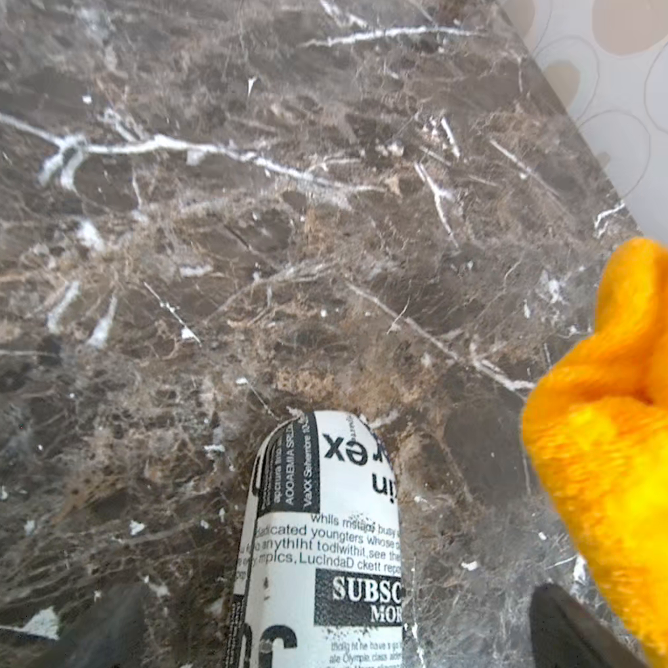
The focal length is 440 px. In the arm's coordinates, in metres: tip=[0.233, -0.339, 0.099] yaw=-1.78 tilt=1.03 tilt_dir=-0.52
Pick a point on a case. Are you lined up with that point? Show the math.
Case: pixel (323, 580)
Going straight down, the gripper lands at: (248, 609)
Gap right in the image ≈ 0.022 m
Gap up in the image ≈ 0.008 m
Image right, in the arm's axes = (cos(yaw), sin(yaw)) = (cos(-1.78), sin(-1.78)) = (-0.208, -0.978)
Image up, in the arm's axes = (-sin(yaw), cos(yaw)) = (0.978, -0.208)
Move = gap right * image right + gap up * image up = 0.022 * (-0.208, -0.978) + 0.008 * (0.978, -0.208) = (0.003, -0.023) m
Goal = tip + move = (0.233, -0.339) + (0.003, -0.023) = (0.236, -0.362) m
Distance to move = sqrt(0.003^2 + (-0.023)^2) = 0.023 m
Lined up (within 0.02 m)? 0.023 >= 0.02, so no
